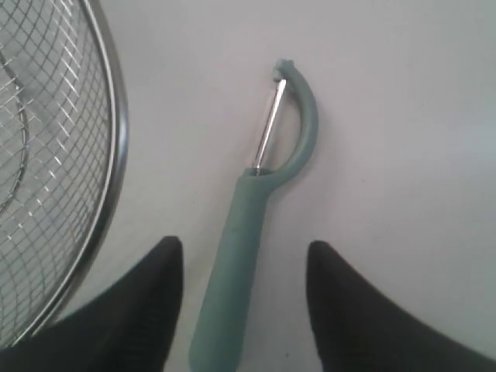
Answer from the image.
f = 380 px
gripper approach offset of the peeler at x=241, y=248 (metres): 0.05
